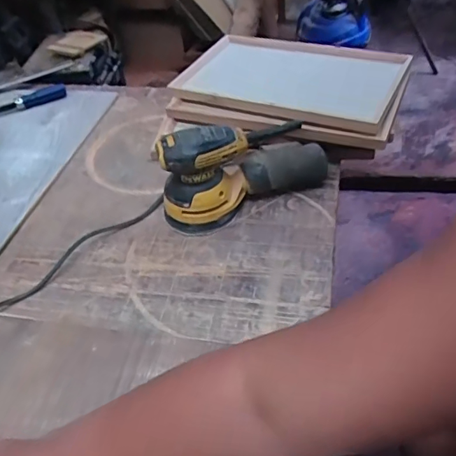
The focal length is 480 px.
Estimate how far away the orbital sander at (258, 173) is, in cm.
73.2
